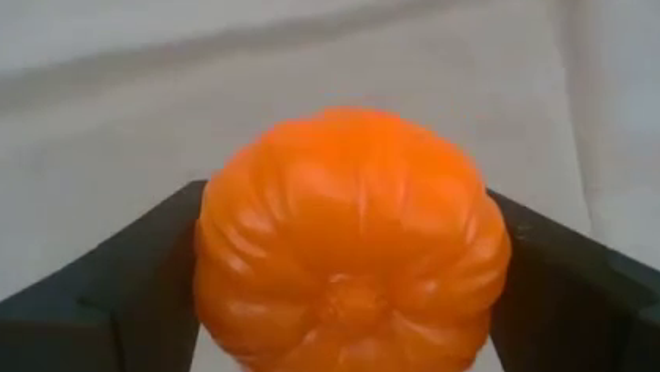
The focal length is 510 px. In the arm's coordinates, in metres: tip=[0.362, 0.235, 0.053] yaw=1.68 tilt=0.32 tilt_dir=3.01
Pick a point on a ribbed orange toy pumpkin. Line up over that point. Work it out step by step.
Ribbed orange toy pumpkin: at (345, 252)
Spot straight below the gripper: (346, 208)
Offset right in the image ≈ -0.006 m
Offset up in the image ≈ 0.001 m
Image right, in the arm's axes = (cos(yaw), sin(yaw)) = (cos(1.68), sin(1.68)) = (-0.109, 0.994)
Image up, in the arm's axes = (-sin(yaw), cos(yaw)) = (-0.994, -0.109)
Move = offset right × image right + offset up × image up = -0.006 × (-0.109, 0.994) + 0.001 × (-0.994, -0.109) = (0.000, -0.006) m
Target = tip + move = (0.362, 0.235) + (0.000, -0.006) = (0.362, 0.229) m
Distance to move = √(0.000² + (-0.006)²) = 0.006 m
Already lined up (within 0.02 m)? 0.006 < 0.02, so yes
